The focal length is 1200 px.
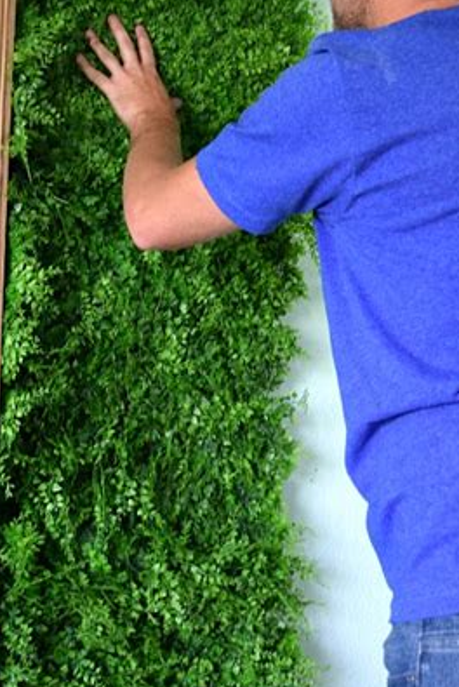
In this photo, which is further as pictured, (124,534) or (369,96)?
(124,534)

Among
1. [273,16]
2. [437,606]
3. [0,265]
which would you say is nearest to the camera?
[437,606]

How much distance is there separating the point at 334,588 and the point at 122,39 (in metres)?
0.95

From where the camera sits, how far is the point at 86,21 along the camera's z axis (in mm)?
1699

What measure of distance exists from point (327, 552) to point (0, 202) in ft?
2.70

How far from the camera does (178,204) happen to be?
4.58 feet

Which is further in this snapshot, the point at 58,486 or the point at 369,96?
the point at 58,486

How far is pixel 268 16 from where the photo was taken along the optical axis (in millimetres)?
1883

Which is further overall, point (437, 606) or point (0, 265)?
point (0, 265)

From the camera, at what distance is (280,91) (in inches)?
49.8

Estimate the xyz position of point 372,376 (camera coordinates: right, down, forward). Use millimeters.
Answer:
(147, 33, 1243)

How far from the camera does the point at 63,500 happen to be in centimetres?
159

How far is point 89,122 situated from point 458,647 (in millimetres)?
895

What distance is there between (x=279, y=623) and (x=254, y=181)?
77cm

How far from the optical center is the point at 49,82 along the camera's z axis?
5.44 feet

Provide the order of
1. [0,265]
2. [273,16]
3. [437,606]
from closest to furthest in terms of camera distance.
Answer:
[437,606] < [0,265] < [273,16]

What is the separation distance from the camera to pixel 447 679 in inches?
45.9

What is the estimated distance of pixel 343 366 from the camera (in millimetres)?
1303

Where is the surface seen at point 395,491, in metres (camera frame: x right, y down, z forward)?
(0.17, 0.15, 1.22)

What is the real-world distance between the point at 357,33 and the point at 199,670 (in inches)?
35.0

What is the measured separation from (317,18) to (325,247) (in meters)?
0.79

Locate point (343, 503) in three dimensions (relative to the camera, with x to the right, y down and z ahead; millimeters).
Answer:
(189, 265, 2036)

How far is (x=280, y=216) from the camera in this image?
4.34 feet
